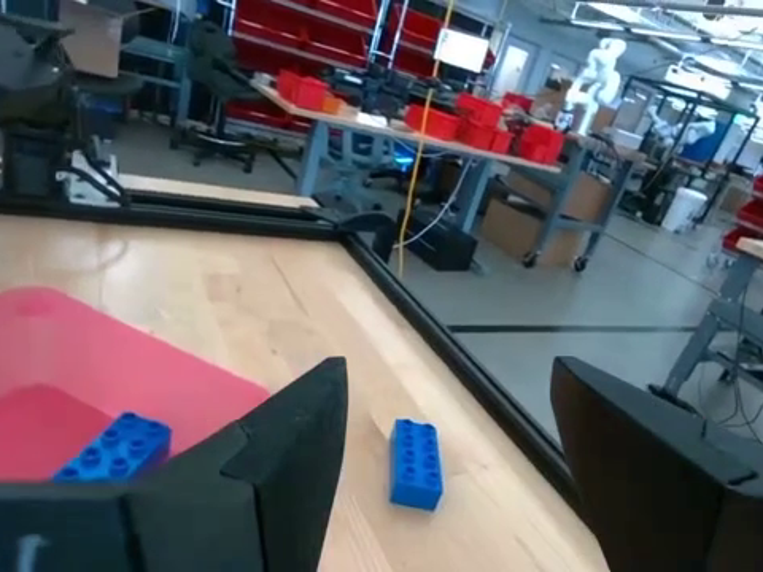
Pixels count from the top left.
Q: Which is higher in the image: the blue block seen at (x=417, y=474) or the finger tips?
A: In the image, the finger tips appear higher than the blue block seen at (x=417, y=474).
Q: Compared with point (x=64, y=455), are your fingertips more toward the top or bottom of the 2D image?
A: The fingertips are closer to the top edge than point (x=64, y=455).
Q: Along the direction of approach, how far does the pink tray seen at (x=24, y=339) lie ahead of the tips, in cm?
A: About 19.2 cm.
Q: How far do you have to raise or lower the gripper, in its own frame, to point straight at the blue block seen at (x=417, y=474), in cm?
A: Move the gripper 17.7 cm down.
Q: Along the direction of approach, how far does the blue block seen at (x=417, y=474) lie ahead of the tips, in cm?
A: About 17.8 cm.
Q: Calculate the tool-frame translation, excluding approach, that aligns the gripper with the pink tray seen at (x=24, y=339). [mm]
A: Move 246 mm left and 86 mm down.
